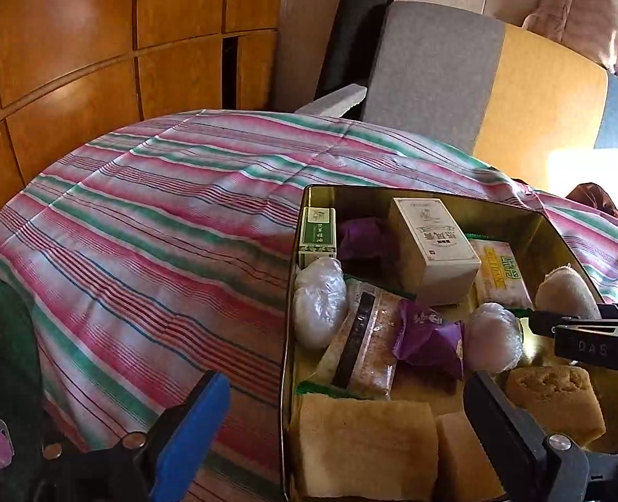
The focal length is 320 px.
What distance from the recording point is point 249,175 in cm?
42.4

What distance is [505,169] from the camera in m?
0.862

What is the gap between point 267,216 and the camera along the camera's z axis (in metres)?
0.353

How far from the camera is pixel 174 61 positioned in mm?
777

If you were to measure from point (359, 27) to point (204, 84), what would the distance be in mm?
555

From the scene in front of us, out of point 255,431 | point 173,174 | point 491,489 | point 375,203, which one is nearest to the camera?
point 491,489

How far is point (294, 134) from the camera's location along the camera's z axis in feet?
1.721

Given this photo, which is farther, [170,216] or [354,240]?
[170,216]

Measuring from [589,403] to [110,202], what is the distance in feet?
1.794

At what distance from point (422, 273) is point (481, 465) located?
149 millimetres

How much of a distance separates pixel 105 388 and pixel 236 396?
0.345ft

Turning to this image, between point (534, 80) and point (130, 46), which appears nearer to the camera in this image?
point (130, 46)

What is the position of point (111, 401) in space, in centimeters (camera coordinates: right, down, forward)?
(-14.8, 10.3, 18.3)

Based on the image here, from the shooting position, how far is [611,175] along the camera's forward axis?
26.87 inches

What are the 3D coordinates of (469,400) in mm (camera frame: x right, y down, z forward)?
(54, 50, 91)

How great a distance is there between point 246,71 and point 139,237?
3.259 ft

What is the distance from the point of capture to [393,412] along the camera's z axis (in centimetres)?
14.5

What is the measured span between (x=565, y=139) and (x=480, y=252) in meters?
0.831

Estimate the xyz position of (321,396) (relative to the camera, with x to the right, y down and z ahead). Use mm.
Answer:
(5, 71, 145)

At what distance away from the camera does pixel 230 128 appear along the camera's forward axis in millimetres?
559

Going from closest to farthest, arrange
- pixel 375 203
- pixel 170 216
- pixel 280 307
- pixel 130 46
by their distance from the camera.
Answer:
1. pixel 280 307
2. pixel 375 203
3. pixel 170 216
4. pixel 130 46

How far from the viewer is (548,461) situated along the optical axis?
0.164 ft
